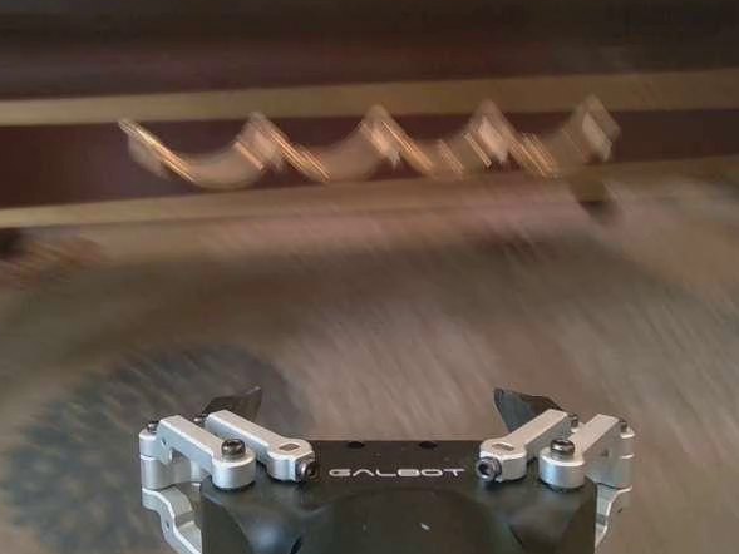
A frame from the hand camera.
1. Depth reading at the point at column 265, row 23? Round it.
Relative to the camera, the point at column 265, row 23 sits at a depth of 0.38 meters.
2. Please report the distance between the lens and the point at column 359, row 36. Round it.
The distance between the camera and the point at column 359, row 36 comes out to 0.40 meters.
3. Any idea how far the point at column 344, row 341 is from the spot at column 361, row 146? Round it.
Straight-line distance, the point at column 344, row 341 to the spot at column 361, row 146: 0.38 meters.
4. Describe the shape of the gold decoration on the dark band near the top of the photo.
A wavy, scalloped pattern
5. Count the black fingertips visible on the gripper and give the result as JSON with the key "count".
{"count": 2}
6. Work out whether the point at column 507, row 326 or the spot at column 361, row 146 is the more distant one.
Of the point at column 507, row 326 and the spot at column 361, row 146, the one farther from the camera is the point at column 507, row 326.
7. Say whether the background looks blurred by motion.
Yes, it's blurred
